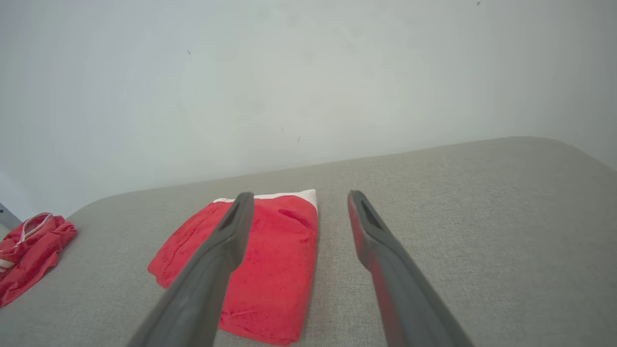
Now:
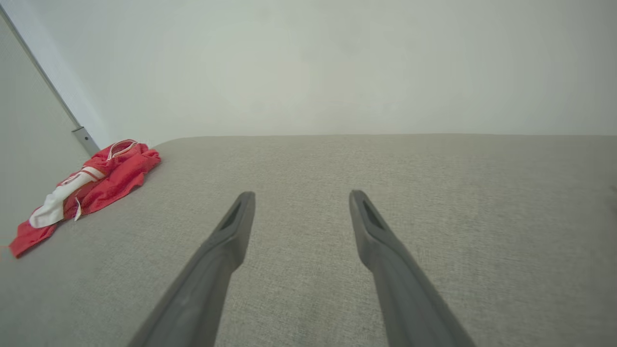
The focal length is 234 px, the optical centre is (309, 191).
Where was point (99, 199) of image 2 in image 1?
[11, 290]
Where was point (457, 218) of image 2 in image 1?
[333, 251]
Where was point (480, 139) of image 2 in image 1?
[365, 168]
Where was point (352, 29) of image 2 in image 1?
[251, 80]
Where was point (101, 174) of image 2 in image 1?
[9, 263]
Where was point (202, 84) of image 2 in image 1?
[119, 141]
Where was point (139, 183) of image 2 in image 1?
[52, 264]
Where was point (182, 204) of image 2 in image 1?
[95, 281]
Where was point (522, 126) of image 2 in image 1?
[411, 143]
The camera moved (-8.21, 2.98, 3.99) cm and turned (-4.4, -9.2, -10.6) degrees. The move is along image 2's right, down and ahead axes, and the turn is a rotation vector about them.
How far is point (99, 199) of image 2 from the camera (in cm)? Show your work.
Match in image 1: (11, 290)
Lens distortion: too large to triangulate
Depth ≈ 36.9 cm
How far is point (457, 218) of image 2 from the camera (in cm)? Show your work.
Match in image 1: (333, 251)
Lens distortion: small
With the camera's turn undone = (333, 251) rotated by (4.4, 9.2, 10.6) degrees = (361, 240)
Parallax in x = 361 − 457 = -96 px
Pixels from centre = 361 − 309 = 52 px
Depth = (focal length × move right − pixels from centre × move ahead) ÷ parallax = (234 × (-8.21) − 52 × 3.99) ÷ (-96) = (-1921.14 − 207.48) ÷ (-96) = -2128.62 ÷ (-96) = 22.2 cm
